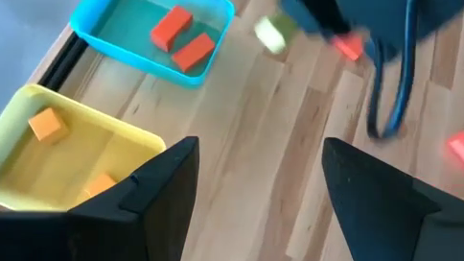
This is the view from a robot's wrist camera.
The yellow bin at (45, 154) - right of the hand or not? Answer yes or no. no
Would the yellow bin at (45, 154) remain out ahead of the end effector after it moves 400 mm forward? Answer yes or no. no
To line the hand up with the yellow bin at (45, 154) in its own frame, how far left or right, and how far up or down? 256 mm left, 144 mm down
